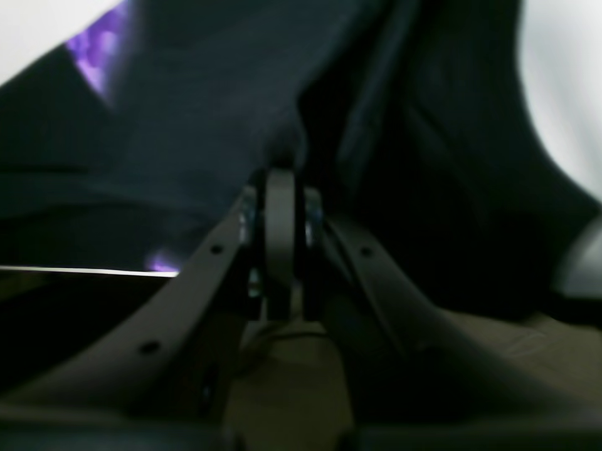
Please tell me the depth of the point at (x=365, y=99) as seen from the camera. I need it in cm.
It's roughly 15.1 centimetres from the lens.

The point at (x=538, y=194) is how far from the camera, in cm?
It's 14.0 centimetres away.

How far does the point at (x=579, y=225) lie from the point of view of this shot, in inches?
Roughly 5.4 inches from the viewpoint.

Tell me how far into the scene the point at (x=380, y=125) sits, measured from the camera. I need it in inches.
6.1 inches from the camera.

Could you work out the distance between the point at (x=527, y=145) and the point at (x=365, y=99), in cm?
Straight line: 6.6 centimetres.

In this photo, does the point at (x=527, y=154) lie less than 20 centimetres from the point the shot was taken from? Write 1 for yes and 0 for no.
1

